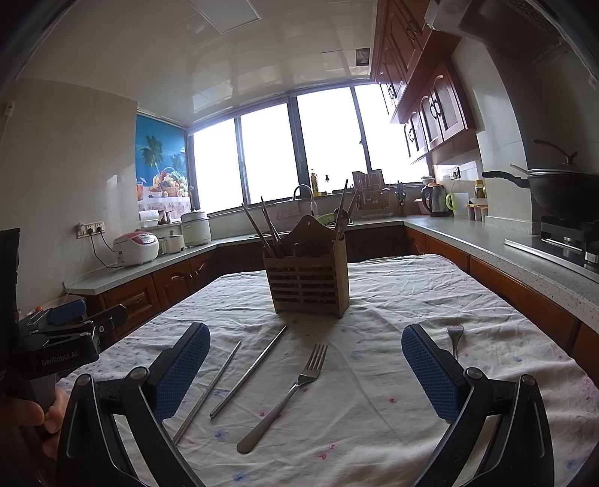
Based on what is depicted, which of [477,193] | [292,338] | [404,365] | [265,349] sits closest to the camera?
[404,365]

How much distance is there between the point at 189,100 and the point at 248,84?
0.63 m

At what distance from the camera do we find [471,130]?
2.463 ft

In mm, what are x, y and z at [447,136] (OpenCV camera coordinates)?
(797, -668, 969)

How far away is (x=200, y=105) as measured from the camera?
194.7 cm

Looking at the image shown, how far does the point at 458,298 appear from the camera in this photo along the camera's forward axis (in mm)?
363

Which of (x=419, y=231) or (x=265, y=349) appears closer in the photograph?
(x=265, y=349)

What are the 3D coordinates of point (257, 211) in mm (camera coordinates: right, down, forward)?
(-469, -462, 2249)

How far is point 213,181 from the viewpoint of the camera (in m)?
2.47

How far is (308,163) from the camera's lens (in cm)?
223.3

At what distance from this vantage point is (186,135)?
2.31 meters

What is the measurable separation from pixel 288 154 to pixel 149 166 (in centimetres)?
145.1

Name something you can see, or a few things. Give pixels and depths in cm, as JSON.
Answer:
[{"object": "wooden slatted utensil holder", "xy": [307, 279], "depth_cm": 41.5}]

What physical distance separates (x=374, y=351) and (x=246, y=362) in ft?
0.59

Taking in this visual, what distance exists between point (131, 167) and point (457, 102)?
2.31m

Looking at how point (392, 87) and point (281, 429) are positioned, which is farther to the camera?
point (392, 87)

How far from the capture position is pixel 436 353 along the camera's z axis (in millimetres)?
76

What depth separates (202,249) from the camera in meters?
1.56
